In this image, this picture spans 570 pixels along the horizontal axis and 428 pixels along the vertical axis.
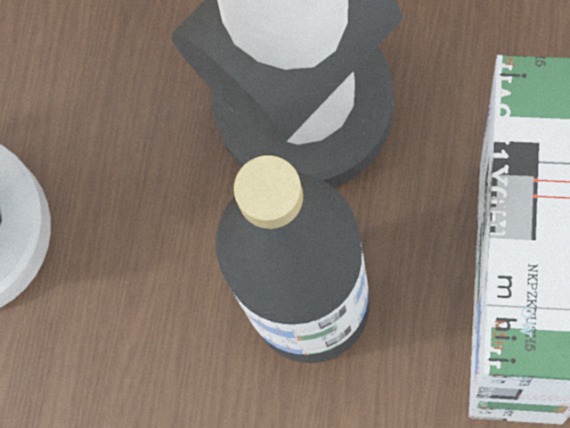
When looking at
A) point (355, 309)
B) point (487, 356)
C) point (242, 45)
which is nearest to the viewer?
point (487, 356)

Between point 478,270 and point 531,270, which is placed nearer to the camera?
point 531,270

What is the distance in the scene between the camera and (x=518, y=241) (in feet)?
2.54

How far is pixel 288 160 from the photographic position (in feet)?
3.22

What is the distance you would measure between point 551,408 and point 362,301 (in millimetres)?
125

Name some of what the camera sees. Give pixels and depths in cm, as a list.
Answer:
- bottle [294, 260]: 76.7 cm

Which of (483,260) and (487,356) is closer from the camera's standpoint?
(487,356)

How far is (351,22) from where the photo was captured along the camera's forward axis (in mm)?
844

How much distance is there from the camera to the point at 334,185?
100.1 cm

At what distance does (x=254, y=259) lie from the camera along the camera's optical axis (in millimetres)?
773

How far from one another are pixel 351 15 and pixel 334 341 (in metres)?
0.20

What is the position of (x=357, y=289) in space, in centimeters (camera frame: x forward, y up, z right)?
(85.9, -4.2, 4.0)

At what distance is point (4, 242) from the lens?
0.98 m

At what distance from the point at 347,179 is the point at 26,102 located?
22.4cm

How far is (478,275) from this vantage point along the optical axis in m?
0.92

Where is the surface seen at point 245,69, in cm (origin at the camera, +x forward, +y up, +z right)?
(82.8, 7.7, -2.1)

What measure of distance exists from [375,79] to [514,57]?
202 millimetres

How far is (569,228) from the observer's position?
772 millimetres
